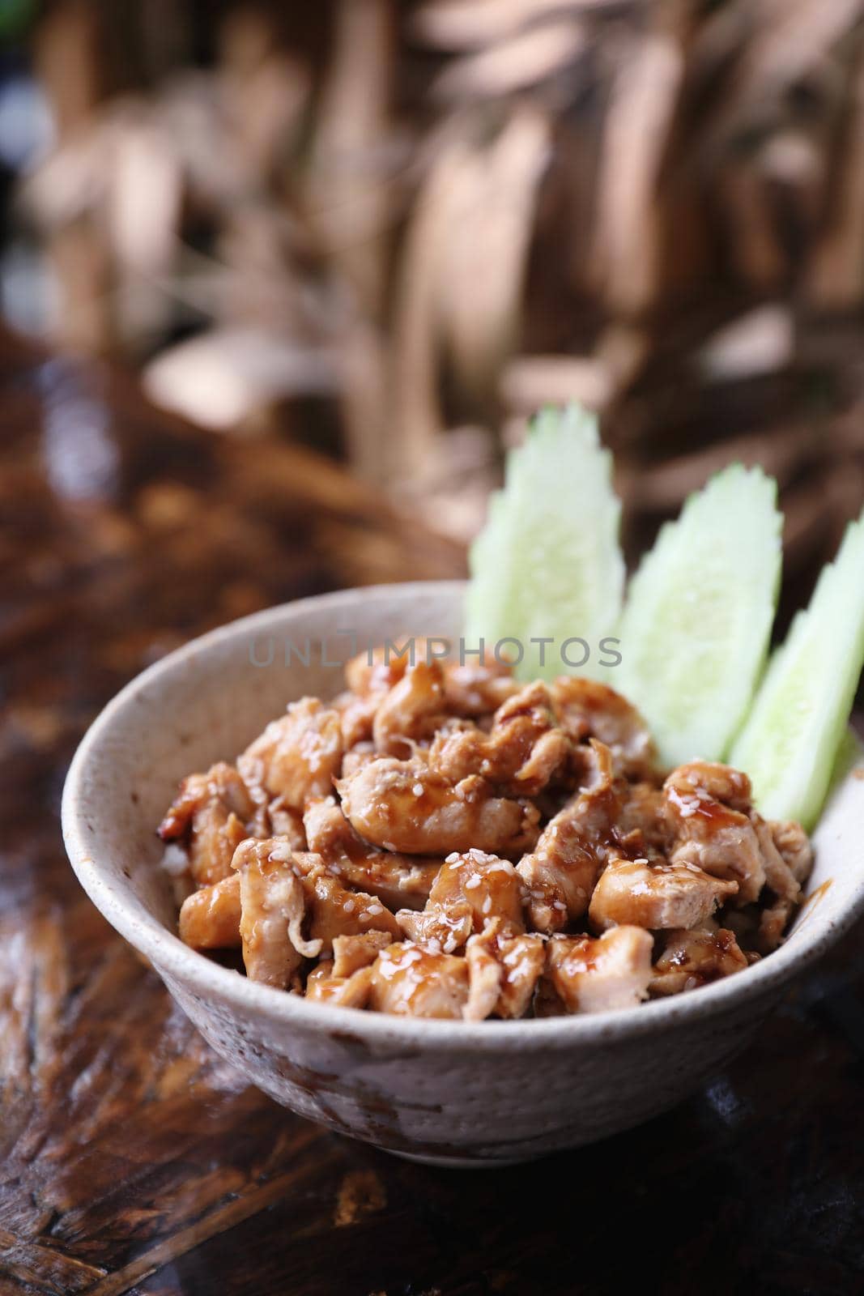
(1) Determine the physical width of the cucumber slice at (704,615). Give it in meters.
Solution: ~0.028 m.
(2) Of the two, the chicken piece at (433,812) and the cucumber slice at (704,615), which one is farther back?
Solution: The cucumber slice.
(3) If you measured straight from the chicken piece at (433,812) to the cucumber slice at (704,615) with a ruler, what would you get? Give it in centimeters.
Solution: ~7.8 cm.
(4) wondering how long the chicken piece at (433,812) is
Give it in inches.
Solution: ~1.3 in.
